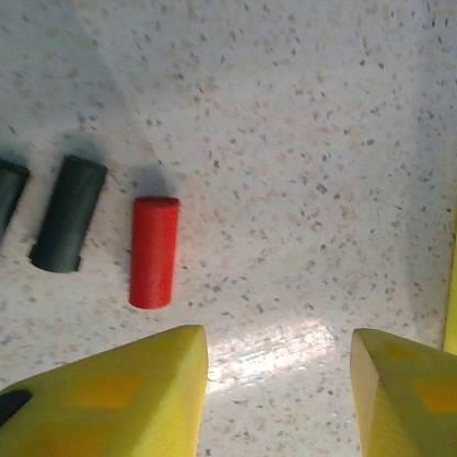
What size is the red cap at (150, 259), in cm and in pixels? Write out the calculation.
Real span ~ 4.0 cm
Endpoints: (146, 309), (157, 197)
Apparent span = sqrt((157 - 146)**2 + (309 - 197)**2) = 113 px
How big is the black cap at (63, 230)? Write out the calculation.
Real span ~ 3.9 cm
Endpoints: (50, 270), (87, 159)
Apparent span = sqrt((87 - 50)**2 + (270 - 159)**2) = 117 px
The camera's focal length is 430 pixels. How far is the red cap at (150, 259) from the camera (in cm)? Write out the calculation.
Distance = focal length * real span / apparent span = 430 * 4.0 / 113 = 15.2 cm
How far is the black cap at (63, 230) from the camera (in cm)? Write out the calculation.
Distance = focal length * real span / apparent span = 430 * 3.9 / 117 = 14.3 cm
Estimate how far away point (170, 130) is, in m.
0.154
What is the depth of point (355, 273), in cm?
18.8
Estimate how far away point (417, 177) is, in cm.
18.7
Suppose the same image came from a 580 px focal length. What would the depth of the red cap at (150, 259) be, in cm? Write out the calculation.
Distance = focal length * real span / apparent span = 580 * 4.0 / 113 = 20.5 cm
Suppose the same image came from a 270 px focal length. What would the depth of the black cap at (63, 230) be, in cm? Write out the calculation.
Distance = focal length * real span / apparent span = 270 * 3.9 / 117 = 9.0 cm
